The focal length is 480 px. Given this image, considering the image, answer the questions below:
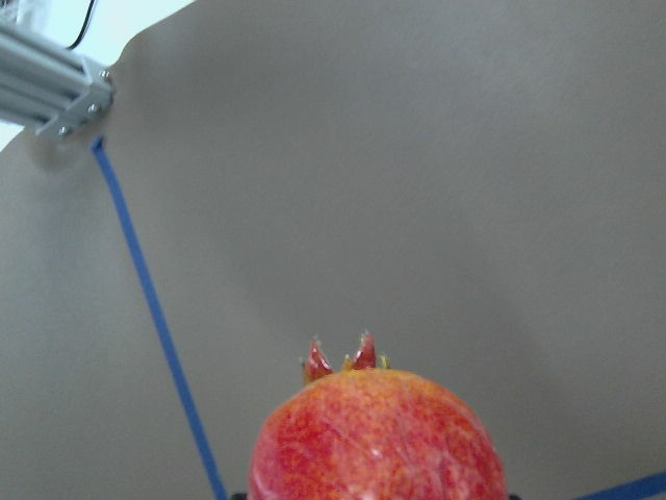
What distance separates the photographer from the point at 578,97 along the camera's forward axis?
256 millimetres

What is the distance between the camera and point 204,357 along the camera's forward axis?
330 millimetres

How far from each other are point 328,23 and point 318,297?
17.5cm

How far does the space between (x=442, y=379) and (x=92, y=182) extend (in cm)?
29.6

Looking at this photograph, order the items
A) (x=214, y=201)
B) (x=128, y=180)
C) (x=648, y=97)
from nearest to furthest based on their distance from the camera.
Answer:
1. (x=648, y=97)
2. (x=214, y=201)
3. (x=128, y=180)

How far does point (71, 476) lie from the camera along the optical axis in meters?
0.367

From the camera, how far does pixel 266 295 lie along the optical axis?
0.315 meters

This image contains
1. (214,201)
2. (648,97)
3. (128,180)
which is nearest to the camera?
(648,97)

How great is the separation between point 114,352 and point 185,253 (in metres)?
0.096

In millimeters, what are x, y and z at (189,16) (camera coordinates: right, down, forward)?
(-103, -167, 346)

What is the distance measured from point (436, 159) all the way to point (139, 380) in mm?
258

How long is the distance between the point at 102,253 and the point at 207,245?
94 millimetres

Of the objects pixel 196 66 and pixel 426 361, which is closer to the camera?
pixel 426 361

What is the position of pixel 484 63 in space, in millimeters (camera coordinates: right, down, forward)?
(86, -105, 273)

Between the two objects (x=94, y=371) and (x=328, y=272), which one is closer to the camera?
(x=328, y=272)

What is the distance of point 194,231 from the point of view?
1.105ft

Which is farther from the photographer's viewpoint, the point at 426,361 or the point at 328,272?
the point at 328,272

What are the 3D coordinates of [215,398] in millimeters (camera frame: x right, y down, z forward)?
(-80, 102, 326)

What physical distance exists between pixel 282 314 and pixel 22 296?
0.237m

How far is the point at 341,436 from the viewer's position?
0.358 feet

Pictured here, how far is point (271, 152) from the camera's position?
319 millimetres

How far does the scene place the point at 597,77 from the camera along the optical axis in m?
0.253

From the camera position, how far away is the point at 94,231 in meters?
0.368
